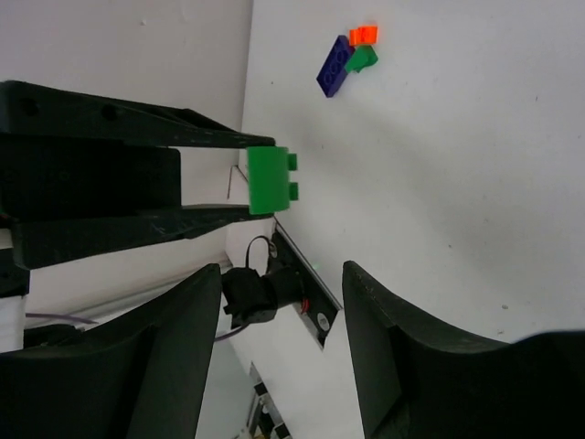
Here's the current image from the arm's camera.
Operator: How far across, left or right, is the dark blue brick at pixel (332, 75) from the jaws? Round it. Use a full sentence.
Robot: The lateral move that lines the hand up with the dark blue brick at pixel (332, 75) is 5 centimetres to the right.
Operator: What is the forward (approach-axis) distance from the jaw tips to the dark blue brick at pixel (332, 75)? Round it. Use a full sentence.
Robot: For the fingertips to be even with the dark blue brick at pixel (332, 75), the arm must advance 32 centimetres.
